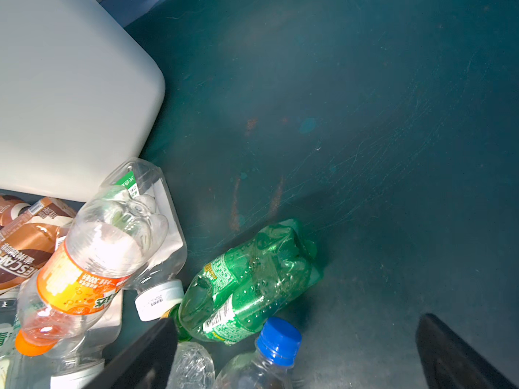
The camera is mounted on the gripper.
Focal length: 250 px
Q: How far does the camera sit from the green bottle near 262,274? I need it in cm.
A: 18.4cm
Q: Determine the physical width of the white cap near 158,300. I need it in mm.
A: 25mm
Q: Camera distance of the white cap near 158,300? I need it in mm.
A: 220mm
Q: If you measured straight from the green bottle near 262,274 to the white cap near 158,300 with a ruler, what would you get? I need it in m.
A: 0.110m
